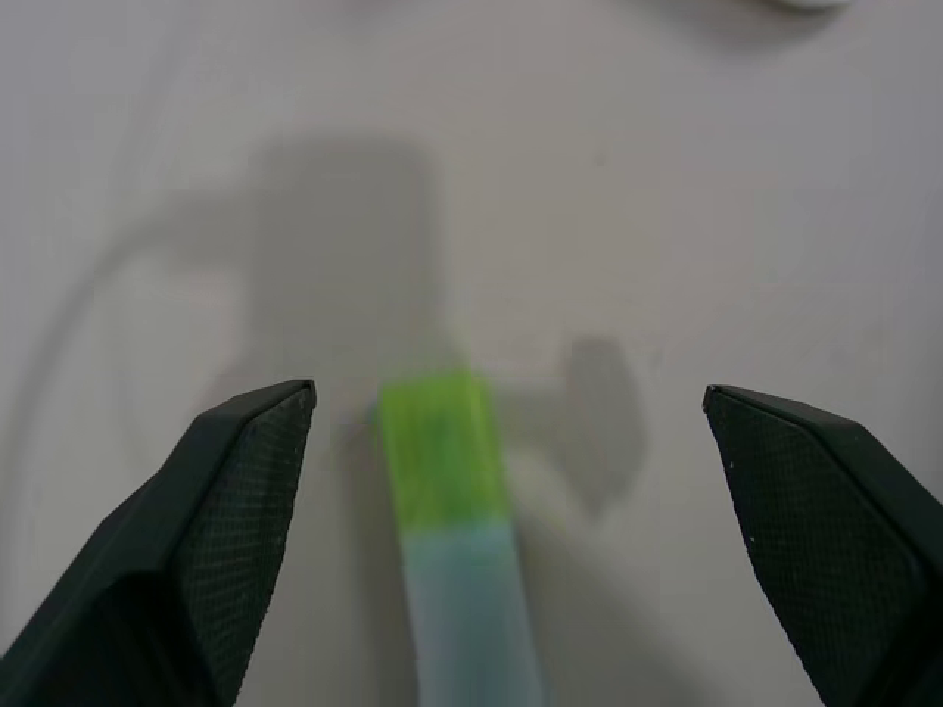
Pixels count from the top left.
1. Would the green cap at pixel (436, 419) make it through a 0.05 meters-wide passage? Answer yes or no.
yes
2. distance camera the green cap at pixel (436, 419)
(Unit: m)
Around 0.124 meters.
